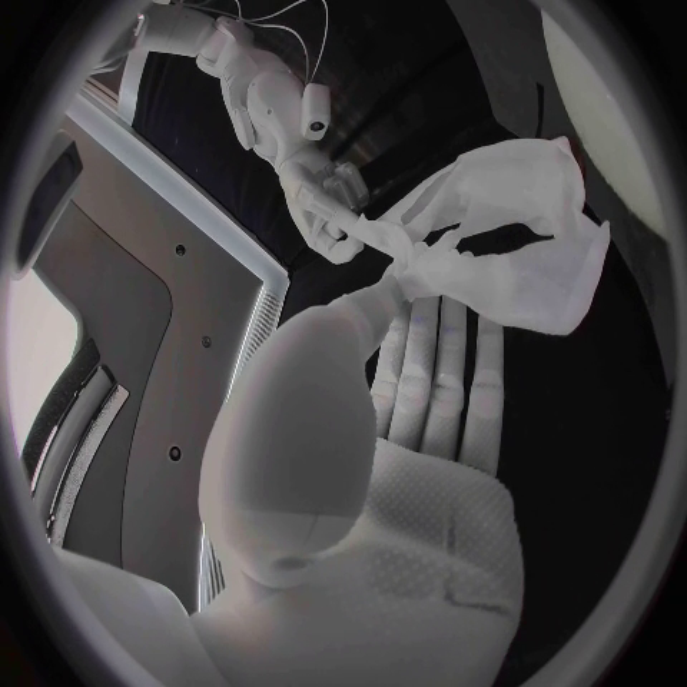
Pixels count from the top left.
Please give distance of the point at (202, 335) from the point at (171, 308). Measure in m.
That's roughly 0.241 m.
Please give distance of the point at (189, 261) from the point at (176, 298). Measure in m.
That's roughly 0.217 m.
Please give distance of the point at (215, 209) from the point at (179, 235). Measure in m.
That's roughly 0.320 m.
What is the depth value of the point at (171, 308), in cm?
Depth: 86.8 cm.
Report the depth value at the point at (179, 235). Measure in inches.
36.0 in or so.
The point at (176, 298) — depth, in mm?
I'd say 896 mm.
